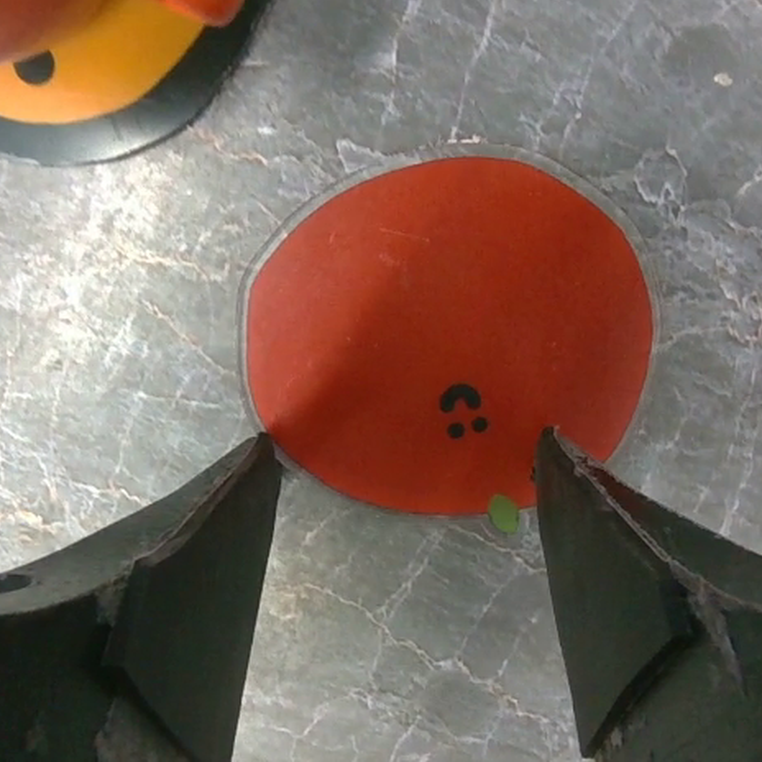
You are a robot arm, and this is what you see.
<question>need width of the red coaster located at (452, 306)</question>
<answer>Around 8.6 cm.</answer>
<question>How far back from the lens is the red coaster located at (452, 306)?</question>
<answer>Around 14.6 cm.</answer>
